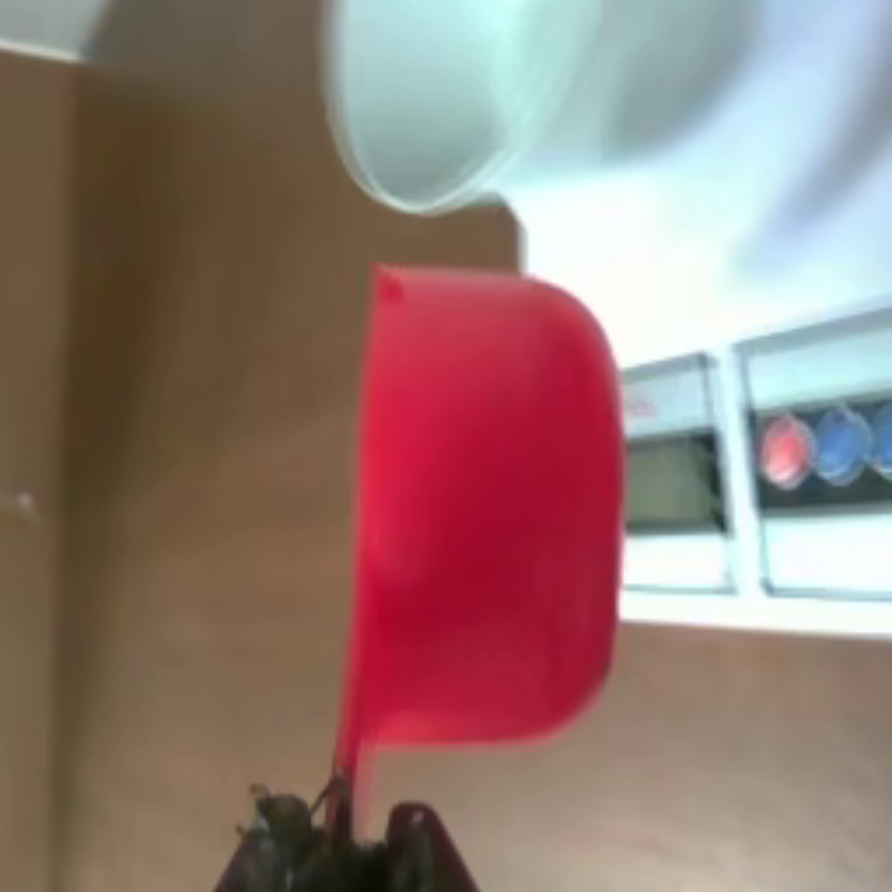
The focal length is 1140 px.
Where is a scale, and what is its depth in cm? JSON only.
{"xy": [834, 264], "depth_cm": 22.7}
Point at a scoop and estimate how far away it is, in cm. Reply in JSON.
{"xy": [491, 491], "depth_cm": 11.1}
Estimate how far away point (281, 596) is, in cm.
53.4
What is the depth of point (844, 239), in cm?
22.4
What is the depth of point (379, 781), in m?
0.44
